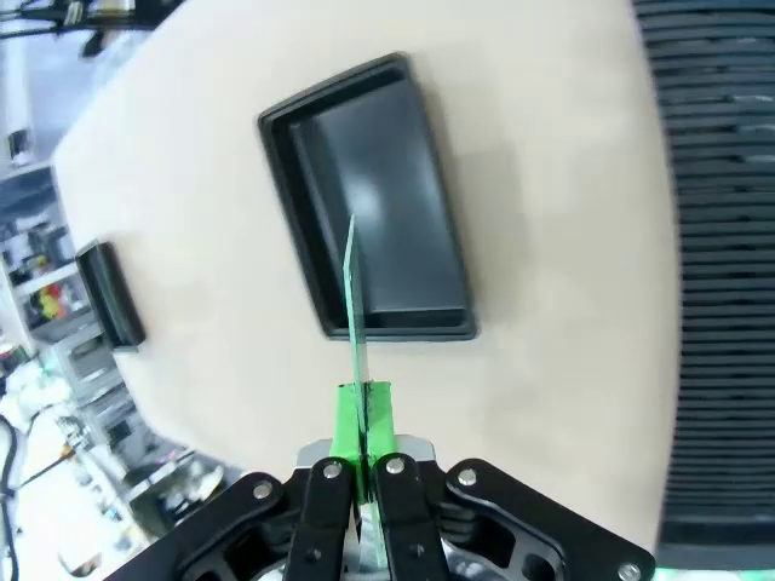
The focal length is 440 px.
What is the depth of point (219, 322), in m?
0.484
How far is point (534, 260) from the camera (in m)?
0.272
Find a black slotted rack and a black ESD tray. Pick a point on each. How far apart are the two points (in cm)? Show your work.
Black slotted rack: pixel (709, 47), depth ≈ 15.4 cm
Black ESD tray: pixel (348, 144), depth ≈ 30.9 cm
Offset in the image plane ≈ 19.5 cm
Depth offset = 30.9 - 15.4 = 15.5 cm
Total distance = √(offset in the image plane² + depth offset²) = √(19.5² + 15.5²) = 24.9 cm
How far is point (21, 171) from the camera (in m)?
1.322
